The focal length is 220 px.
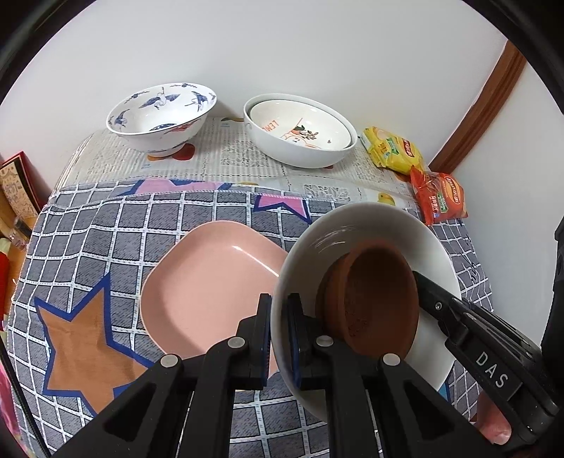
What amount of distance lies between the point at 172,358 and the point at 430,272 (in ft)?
0.51

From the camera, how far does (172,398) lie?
50mm

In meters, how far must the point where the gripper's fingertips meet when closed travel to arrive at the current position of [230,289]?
0.09

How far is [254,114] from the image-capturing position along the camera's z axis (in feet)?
1.06

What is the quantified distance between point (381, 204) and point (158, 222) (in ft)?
0.77

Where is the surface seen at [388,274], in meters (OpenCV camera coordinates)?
(0.069, 0.018, 0.122)

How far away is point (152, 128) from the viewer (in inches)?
11.97

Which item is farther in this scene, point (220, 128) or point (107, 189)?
point (220, 128)

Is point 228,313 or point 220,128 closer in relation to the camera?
point 228,313

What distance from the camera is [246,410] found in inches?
6.57

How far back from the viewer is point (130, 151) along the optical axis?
0.954 ft

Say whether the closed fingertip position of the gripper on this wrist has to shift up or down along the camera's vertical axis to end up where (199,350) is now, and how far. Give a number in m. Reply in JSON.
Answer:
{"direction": "down", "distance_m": 0.064}

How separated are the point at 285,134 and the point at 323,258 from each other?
0.33 m

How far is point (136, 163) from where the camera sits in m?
0.28

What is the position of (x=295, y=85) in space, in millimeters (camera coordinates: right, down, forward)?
(36, -320, 348)

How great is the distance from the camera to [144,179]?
0.26 meters

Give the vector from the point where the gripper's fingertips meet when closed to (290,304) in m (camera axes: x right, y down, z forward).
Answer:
(0.006, -0.009, -0.037)

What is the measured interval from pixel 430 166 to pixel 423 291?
27.32 inches

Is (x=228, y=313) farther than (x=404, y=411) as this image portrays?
Yes

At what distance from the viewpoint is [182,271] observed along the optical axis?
8.02 inches

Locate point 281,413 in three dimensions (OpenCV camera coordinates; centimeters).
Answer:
(0.3, 16.9, 17.0)

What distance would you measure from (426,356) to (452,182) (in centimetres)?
44.7

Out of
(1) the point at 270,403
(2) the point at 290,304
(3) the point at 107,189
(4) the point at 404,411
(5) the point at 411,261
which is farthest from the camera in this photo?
(3) the point at 107,189

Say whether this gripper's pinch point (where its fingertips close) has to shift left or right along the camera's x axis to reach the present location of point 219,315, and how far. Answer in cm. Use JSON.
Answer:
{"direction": "left", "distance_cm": 5.6}

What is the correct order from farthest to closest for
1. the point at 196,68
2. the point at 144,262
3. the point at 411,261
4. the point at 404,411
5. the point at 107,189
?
the point at 196,68 → the point at 107,189 → the point at 144,262 → the point at 411,261 → the point at 404,411

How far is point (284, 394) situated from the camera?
0.595 feet

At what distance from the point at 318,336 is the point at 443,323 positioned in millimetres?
92
